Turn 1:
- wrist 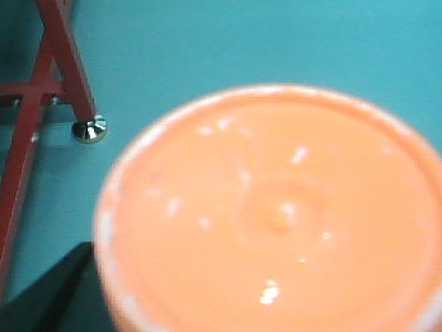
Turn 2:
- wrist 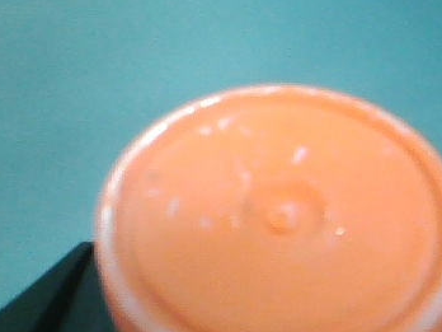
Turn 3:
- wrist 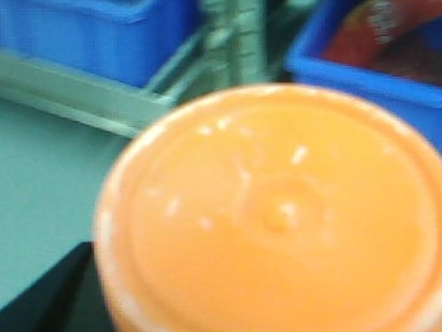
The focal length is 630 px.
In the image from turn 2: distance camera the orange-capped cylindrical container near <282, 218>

0.09 m

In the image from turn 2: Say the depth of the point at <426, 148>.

0.09 m

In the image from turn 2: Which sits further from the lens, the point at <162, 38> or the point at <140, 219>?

the point at <162, 38>

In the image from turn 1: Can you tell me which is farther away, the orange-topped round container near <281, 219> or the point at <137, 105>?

the point at <137, 105>

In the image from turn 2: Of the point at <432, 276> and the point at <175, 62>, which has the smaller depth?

the point at <432, 276>

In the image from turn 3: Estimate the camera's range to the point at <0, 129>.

1.41 m

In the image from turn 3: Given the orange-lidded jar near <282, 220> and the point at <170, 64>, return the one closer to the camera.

the orange-lidded jar near <282, 220>

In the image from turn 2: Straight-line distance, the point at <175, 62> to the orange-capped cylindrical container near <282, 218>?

1.68 m

